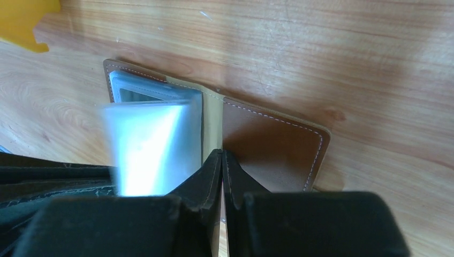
Question: How far apart are the jaw tips and the yellow bin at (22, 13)? Answer in centimetres.
Answer: roughly 15.7 cm

